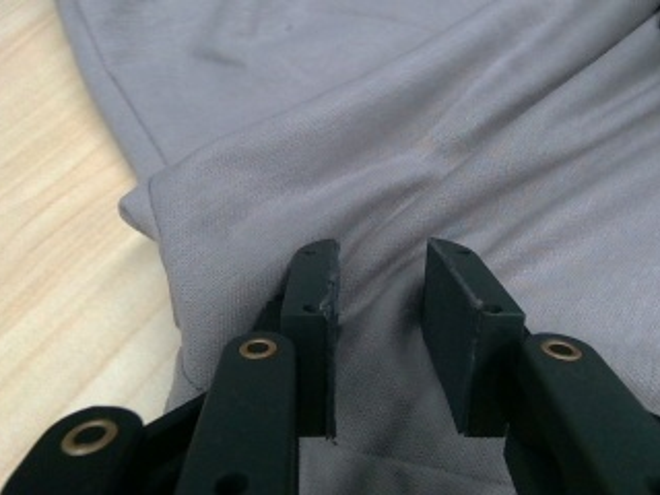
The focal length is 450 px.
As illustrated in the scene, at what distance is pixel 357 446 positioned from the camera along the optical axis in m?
0.086

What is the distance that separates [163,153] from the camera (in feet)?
0.426

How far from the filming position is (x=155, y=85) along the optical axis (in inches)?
5.95

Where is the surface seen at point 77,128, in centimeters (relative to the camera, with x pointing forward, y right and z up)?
(15.6, -8.8, 4.1)

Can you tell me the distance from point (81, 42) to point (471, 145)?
0.148 meters

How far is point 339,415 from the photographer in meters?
0.088

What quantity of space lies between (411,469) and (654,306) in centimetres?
5.9

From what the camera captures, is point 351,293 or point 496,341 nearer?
point 496,341

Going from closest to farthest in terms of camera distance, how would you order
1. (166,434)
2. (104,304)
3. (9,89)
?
(166,434) < (104,304) < (9,89)

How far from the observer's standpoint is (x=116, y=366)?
11.6 centimetres

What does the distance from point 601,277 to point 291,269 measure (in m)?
0.065

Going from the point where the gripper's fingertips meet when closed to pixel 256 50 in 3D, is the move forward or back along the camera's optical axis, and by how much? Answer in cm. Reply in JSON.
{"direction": "forward", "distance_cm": 4.5}

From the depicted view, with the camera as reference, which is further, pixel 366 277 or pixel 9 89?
pixel 9 89

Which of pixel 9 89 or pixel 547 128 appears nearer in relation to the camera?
pixel 547 128

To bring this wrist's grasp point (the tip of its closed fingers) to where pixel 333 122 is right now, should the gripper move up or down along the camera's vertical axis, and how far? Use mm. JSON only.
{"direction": "up", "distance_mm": 35}

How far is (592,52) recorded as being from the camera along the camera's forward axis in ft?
0.402

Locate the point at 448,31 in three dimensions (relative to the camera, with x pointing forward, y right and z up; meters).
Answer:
(0.124, 0.033, 0.061)

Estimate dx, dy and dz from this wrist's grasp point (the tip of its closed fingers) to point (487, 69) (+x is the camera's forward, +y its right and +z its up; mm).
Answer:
(10, 30, 56)

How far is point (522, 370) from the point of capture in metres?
0.067

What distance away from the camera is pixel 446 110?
4.63 inches

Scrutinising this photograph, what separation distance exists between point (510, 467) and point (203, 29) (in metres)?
0.169

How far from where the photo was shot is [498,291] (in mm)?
75

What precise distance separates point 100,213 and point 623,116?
151 millimetres

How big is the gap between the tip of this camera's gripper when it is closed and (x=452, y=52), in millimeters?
62

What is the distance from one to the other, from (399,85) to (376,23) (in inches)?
2.36

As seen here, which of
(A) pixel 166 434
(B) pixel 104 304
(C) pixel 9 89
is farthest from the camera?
(C) pixel 9 89

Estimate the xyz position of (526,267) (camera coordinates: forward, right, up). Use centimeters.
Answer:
(9.6, 4.3, -0.4)
